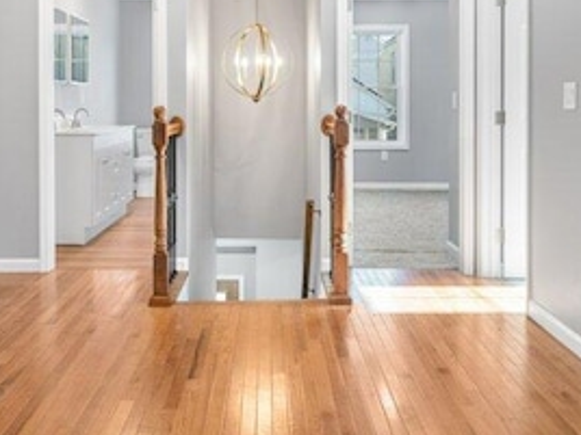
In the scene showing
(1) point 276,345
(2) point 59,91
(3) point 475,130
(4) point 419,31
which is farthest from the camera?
(4) point 419,31

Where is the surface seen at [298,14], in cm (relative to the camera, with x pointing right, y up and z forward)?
(7, 212, 743)

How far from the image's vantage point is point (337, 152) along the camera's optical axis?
14.4ft

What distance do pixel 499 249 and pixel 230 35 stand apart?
3.72 meters

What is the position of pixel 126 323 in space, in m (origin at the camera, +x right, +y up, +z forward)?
(-0.86, -0.55, 3.85)

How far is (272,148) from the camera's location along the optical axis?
7.47 m

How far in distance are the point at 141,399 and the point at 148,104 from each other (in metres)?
7.31

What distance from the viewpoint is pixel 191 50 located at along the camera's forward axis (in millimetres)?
5251

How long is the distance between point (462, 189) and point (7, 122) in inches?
124

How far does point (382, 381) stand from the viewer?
120 inches

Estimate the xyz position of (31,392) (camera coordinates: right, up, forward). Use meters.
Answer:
(-1.01, -0.68, 2.87)

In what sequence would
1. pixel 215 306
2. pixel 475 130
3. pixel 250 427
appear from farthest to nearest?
pixel 475 130 > pixel 215 306 > pixel 250 427

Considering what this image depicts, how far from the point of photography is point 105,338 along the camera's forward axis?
3579 millimetres

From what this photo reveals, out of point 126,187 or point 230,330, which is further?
point 126,187

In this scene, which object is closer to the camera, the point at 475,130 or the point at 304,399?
the point at 304,399

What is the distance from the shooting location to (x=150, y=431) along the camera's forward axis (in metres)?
2.54

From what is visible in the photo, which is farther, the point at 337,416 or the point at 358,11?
the point at 358,11

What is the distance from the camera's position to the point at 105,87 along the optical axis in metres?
8.93

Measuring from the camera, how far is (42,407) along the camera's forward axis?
8.96ft

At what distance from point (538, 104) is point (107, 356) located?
2569 millimetres

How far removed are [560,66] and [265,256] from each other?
437 centimetres

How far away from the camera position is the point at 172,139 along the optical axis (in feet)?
15.0

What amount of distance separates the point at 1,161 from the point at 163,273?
1.57 meters
